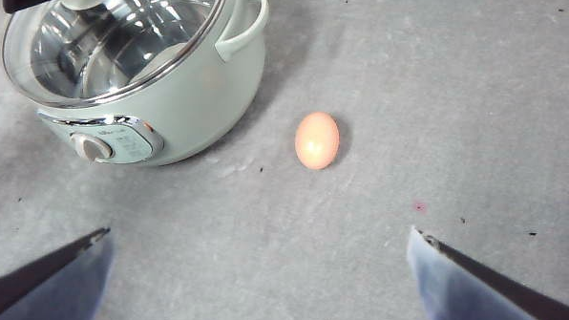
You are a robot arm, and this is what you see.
Tell the distance of the fingers tips to the egg. I need it in cm.
27.3 cm.

Distance from the end of the fingers to the pot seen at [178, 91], please. I need it in cm.
26.8 cm.

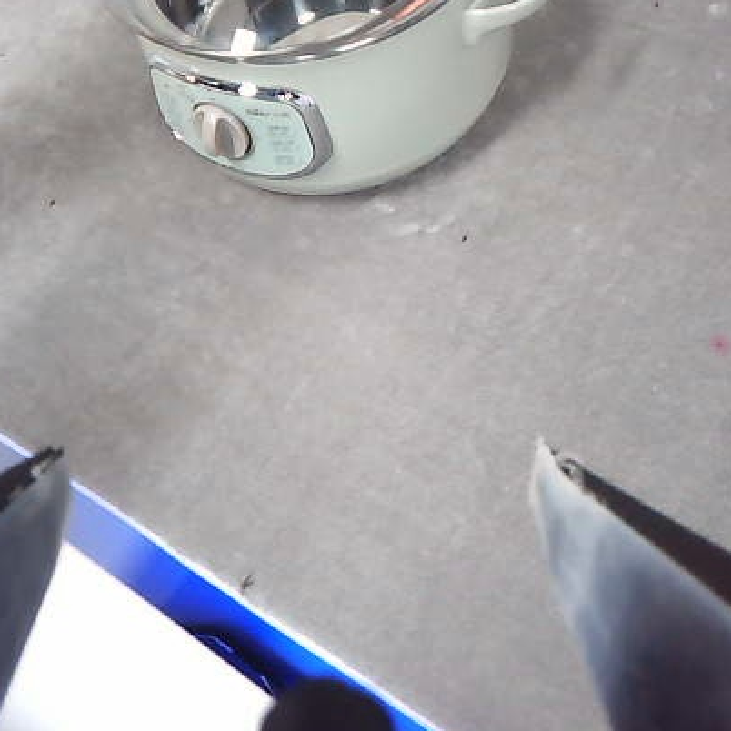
Tell the distance of the fingers tips to the pot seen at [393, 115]. I need it in cm.
37.3 cm.

